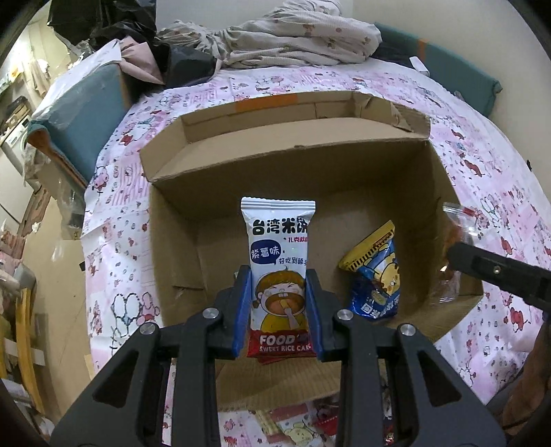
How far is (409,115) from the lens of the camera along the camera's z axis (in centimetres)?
19.8

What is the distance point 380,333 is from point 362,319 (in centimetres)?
1.0

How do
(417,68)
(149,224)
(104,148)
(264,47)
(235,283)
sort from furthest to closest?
(417,68) > (264,47) > (104,148) > (149,224) > (235,283)

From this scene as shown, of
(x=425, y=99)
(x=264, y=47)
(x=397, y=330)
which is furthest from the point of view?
(x=264, y=47)

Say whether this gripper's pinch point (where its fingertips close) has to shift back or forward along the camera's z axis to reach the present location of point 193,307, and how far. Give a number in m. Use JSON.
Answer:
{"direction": "forward", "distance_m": 0.040}

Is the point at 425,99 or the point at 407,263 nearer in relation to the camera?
the point at 407,263

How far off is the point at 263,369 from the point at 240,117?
32.7 cm

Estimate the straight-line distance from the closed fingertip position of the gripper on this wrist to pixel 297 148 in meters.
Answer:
0.096

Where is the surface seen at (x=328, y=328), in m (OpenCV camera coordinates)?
(0.019, 0.042, 0.072)

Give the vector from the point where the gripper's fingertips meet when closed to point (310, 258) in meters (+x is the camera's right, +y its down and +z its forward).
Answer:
(0.037, 0.007, 0.100)

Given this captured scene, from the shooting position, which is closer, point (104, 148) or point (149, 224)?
point (149, 224)

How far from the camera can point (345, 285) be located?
0.719 ft

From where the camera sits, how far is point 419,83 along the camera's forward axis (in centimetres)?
60.8

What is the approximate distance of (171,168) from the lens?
16.4 centimetres

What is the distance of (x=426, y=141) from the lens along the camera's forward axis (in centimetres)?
17.5

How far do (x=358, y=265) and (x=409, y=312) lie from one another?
99 millimetres

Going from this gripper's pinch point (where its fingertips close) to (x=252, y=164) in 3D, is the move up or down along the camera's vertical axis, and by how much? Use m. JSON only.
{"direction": "up", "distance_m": 0.079}

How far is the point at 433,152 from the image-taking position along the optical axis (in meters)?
0.173

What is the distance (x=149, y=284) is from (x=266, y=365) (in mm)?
176

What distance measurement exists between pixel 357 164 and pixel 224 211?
0.489 feet

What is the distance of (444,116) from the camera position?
457 millimetres

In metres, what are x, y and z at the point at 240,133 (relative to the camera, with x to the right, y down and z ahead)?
(-0.046, -0.110, 0.251)

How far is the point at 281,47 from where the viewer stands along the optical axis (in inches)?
24.74

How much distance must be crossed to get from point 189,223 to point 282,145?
130 millimetres

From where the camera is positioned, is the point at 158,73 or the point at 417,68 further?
the point at 417,68

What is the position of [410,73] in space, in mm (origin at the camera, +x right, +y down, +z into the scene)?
(640, -704, 678)

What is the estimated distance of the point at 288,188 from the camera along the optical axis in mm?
215
